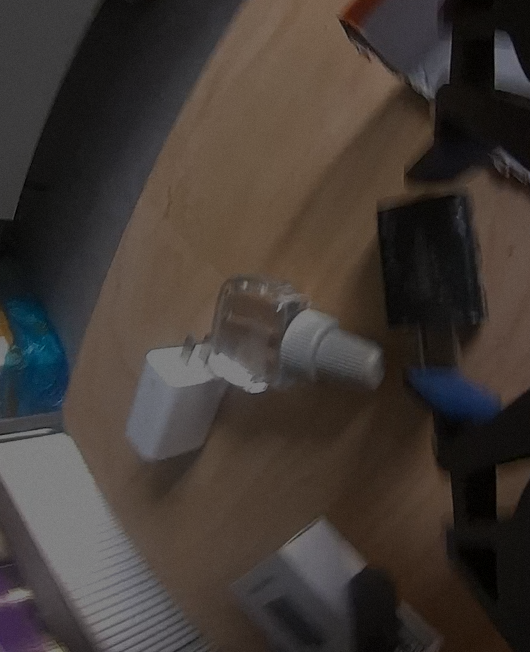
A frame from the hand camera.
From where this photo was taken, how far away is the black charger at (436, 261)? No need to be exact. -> 13 cm
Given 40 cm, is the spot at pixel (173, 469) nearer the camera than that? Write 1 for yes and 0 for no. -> 1
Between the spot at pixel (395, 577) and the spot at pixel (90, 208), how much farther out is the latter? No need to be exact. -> 80 cm
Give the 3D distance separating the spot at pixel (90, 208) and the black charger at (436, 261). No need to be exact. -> 98 cm
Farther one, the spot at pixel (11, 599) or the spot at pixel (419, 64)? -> The spot at pixel (11, 599)
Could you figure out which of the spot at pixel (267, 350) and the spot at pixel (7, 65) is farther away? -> The spot at pixel (7, 65)
